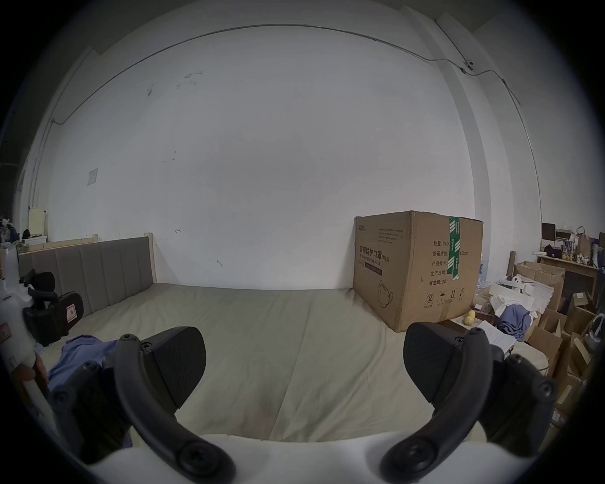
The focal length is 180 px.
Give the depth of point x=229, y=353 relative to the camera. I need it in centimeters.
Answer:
That's 48.7 cm.
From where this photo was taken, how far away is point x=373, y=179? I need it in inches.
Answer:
Estimated at 46.0 in.
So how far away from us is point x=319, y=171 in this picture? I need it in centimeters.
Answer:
That's 113.8 cm.
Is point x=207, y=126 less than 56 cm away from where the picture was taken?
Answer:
No
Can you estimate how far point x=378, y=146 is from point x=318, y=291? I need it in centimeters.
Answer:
About 113.7 cm apart.
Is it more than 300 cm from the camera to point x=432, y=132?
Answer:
No
